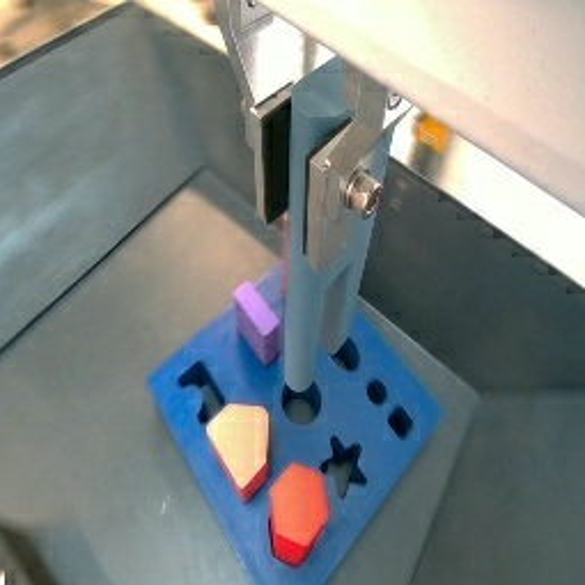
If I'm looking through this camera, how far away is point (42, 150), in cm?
The distance from the camera to point (42, 150) is 46.7 cm.
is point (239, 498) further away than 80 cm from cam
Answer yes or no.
No.
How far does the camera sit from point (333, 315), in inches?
Point (333, 315) has a depth from the camera of 8.7 in.
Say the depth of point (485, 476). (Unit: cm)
Seen from the camera, point (485, 476) lies at a depth of 37.4 cm.
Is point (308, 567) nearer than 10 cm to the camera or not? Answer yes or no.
No.
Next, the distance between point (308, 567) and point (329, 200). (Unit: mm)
Measured point to point, point (308, 567) and point (329, 200) are 283 mm apart.
